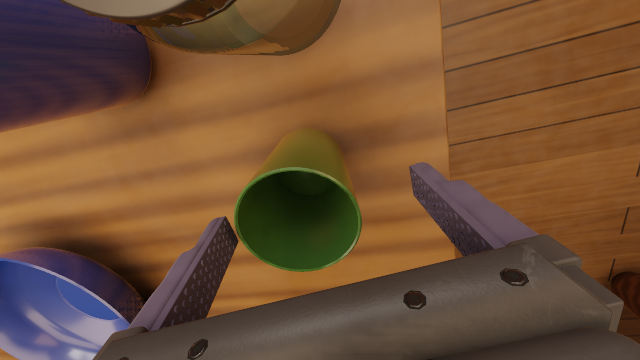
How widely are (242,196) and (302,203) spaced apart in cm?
8.6

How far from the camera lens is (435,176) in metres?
0.12

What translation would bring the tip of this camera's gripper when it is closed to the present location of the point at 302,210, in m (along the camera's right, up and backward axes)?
(-0.014, -0.009, -0.052)

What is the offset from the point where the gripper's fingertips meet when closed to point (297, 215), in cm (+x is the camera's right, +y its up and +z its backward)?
(-1.7, -1.2, -4.5)

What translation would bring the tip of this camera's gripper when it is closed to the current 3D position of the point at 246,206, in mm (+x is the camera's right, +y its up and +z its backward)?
(-43, -1, 2)

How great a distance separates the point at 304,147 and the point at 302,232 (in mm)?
64

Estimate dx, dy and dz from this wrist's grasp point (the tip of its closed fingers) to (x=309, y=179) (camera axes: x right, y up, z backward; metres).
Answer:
(-0.008, 0.016, -0.065)

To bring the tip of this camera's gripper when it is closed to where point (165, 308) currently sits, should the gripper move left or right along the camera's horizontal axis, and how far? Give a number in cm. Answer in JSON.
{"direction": "left", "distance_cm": 5.7}

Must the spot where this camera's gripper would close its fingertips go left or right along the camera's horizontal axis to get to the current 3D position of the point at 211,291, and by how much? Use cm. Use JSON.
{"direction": "left", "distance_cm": 5.1}

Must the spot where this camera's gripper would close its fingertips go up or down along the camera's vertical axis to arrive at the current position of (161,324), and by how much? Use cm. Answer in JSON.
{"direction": "down", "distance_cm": 3.5}

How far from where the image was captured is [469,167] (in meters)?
0.96

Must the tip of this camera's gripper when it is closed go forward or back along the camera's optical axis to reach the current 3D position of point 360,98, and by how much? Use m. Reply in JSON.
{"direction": "forward", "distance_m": 0.042}

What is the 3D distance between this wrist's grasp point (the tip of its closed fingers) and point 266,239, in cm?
4.2

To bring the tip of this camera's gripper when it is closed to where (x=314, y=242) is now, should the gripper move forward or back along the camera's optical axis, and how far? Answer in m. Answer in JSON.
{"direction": "forward", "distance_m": 0.020}

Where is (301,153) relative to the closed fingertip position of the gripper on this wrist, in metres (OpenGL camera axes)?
(-0.010, 0.030, 0.009)

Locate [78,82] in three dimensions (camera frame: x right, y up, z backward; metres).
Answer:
(-0.140, 0.056, -0.146)

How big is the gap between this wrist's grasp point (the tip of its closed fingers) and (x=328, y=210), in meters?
0.04

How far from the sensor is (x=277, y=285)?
0.963 feet

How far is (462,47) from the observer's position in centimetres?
79.7

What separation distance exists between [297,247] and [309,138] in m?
0.07
